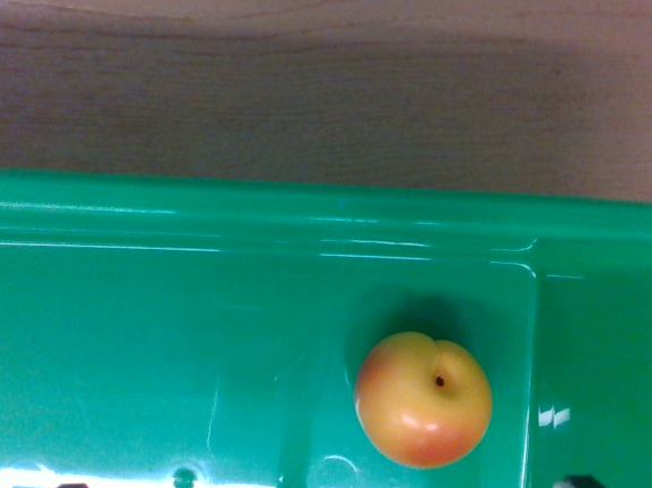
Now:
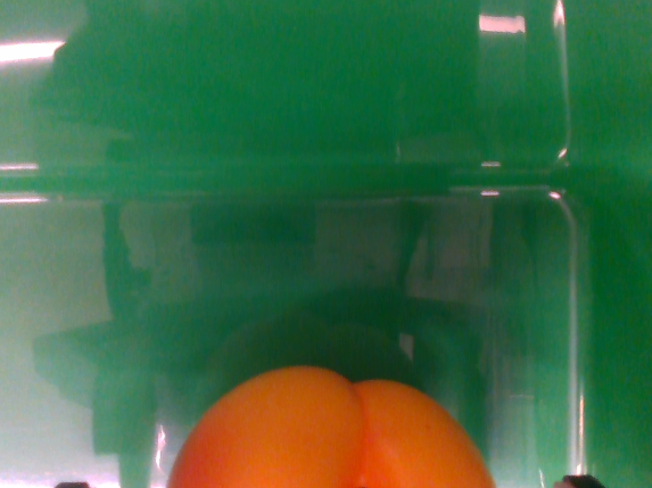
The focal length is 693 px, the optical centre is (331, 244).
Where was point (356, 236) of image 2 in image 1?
[434, 277]
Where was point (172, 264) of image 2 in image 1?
[352, 285]
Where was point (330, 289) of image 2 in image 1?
[421, 301]
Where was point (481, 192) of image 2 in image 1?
[492, 261]
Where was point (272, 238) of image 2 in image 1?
[396, 276]
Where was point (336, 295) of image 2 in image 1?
[423, 303]
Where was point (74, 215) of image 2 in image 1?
[313, 261]
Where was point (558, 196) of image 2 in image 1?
[527, 265]
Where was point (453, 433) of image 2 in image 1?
[475, 362]
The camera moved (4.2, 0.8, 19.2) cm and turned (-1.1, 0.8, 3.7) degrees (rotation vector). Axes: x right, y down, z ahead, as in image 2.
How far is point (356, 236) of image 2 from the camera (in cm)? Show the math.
Same point in image 1: (434, 277)
Lens distortion: small
With the camera's turn undone = (434, 277) rotated by (1.1, -0.8, -3.7) degrees = (426, 257)
Parallax in x = 426 − 356 = 70 px
Pixels from centre = 426 − 331 = 95 px
Depth = (focal length × move right − pixels from centre × move ahead) / parallax = (693 × 4.2 − 95 × 19.2) / 70 = (2910.6 − 1824) / 70 = 1086.6 / 70 = 15.5 cm
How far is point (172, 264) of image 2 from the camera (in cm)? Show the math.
Same point in image 1: (352, 285)
Lens distortion: small
With the camera's turn undone = (352, 285) rotated by (1.1, -0.8, -3.7) degrees = (344, 271)
Parallax in x = 344 − 172 = 172 px
Pixels from centre = 344 − 331 = 13 px
Depth = (focal length × move right − pixels from centre × move ahead) / parallax = (693 × 4.2 − 13 × 19.2) / 172 = (2910.6 − 249.6) / 172 = 2661 / 172 = 15.5 cm
